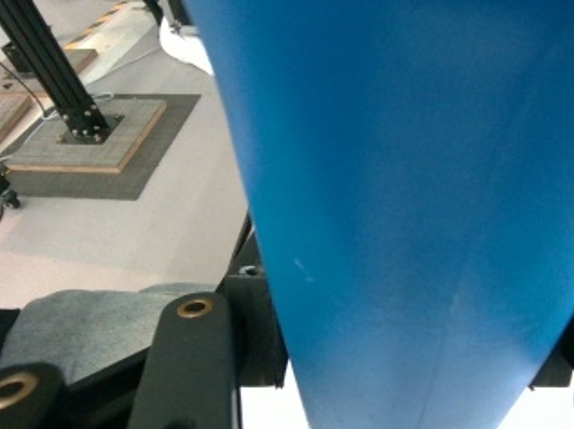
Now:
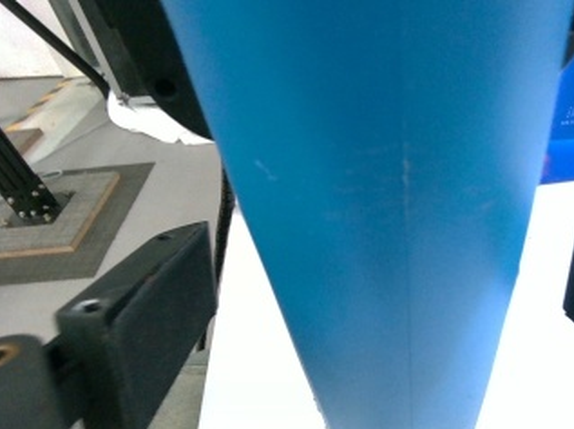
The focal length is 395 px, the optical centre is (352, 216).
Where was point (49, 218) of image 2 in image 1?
[99, 138]
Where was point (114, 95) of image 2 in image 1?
[167, 22]
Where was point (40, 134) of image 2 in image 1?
[95, 56]
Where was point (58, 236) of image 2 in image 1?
[107, 157]
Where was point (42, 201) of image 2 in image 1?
[93, 122]
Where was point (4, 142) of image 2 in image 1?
[62, 59]
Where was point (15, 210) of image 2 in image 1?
[69, 128]
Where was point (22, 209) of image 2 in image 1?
[75, 127]
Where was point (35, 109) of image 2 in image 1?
[92, 30]
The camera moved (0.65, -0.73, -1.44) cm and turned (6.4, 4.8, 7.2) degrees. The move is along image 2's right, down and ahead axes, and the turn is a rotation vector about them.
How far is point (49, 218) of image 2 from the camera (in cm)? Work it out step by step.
Same point in image 1: (99, 138)
Lens distortion: small
Without the rotation = (99, 138) rotated by (-6.4, -4.8, -7.2) degrees = (47, 215)
Disparity in y = 215 - 218 = -3 px, too small to triangulate
Depth by eye ≈ 130.2 cm
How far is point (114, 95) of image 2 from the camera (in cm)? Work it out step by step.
Same point in image 1: (167, 22)
Lens distortion: small
Without the rotation = (167, 22) rotated by (-6.4, -4.8, -7.2) degrees = (114, 93)
Disparity in y = 93 - 95 = -2 px, too small to triangulate
Depth by eye ≈ 177.5 cm
